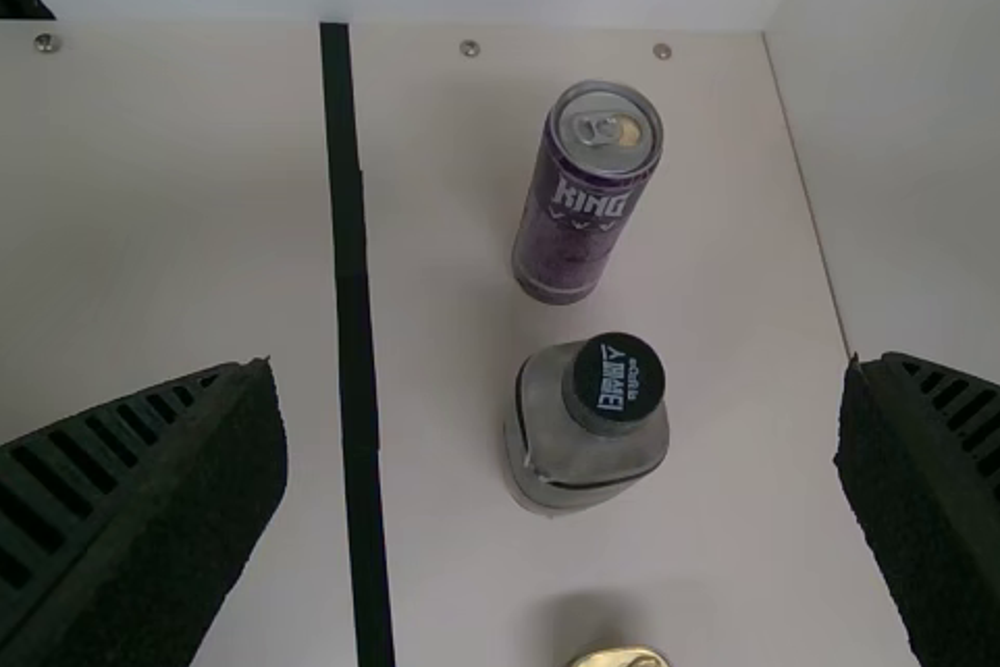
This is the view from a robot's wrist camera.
The width of the purple-banded metal can is 5.3 cm.
The distance from the camera to the purple-banded metal can is 37.7 cm.
